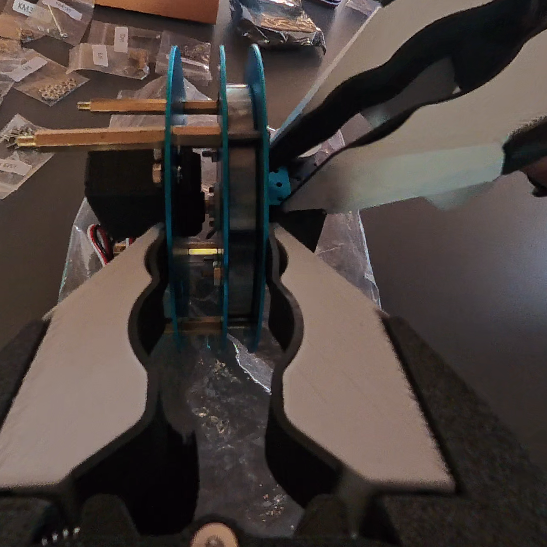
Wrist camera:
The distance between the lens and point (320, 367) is 3.3 inches.
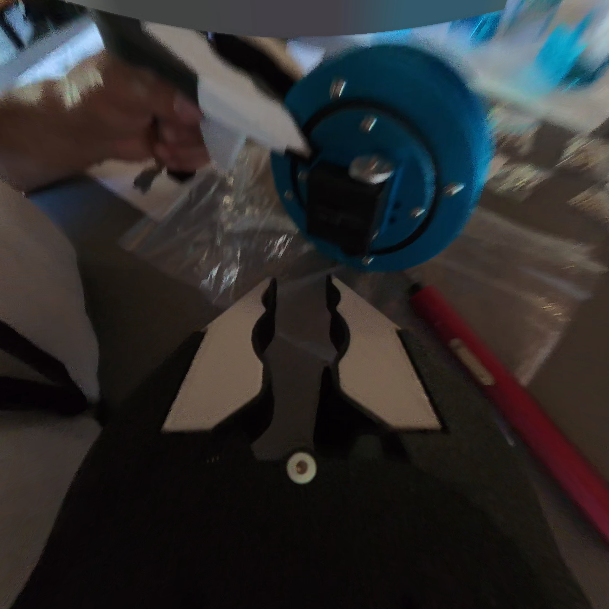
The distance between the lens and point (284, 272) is 8.3 inches.
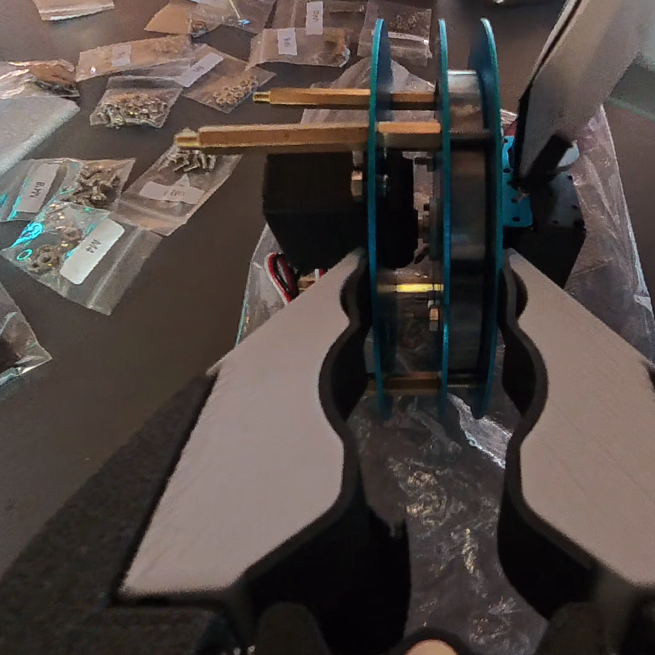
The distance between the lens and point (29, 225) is 11.0 inches.
